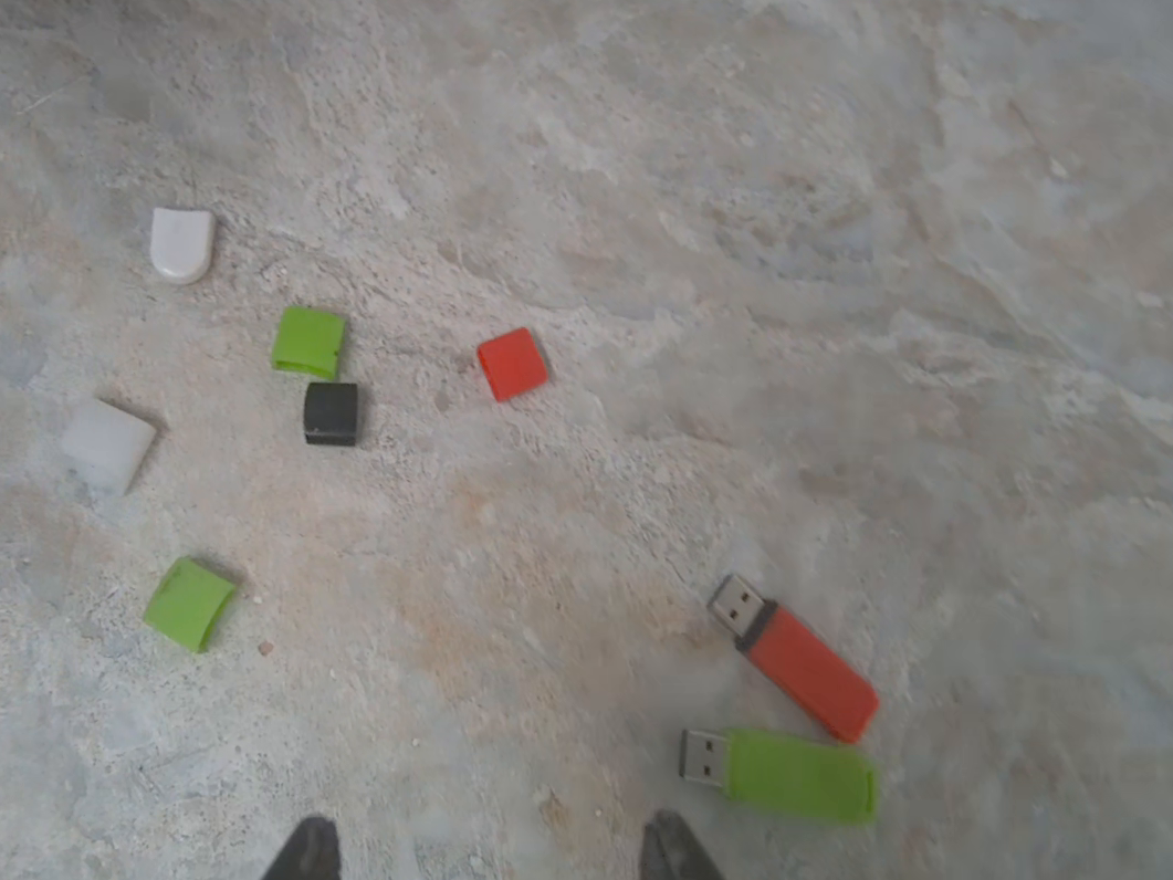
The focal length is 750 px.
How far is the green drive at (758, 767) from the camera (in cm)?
21.1
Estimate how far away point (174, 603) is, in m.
0.197
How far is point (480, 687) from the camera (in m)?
0.209
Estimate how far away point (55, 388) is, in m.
0.215
